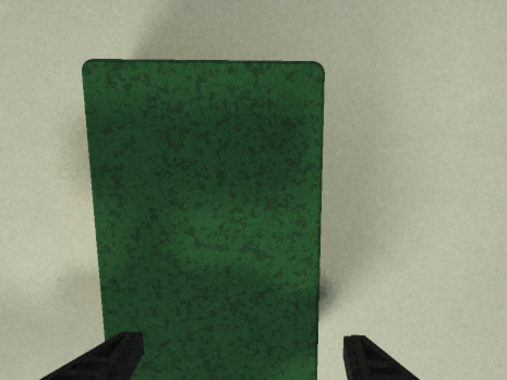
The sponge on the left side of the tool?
yes
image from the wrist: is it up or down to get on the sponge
up
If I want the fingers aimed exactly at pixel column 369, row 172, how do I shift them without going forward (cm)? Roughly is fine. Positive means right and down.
4, -3
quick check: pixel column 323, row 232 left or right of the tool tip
right
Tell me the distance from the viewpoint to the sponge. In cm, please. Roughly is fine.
15
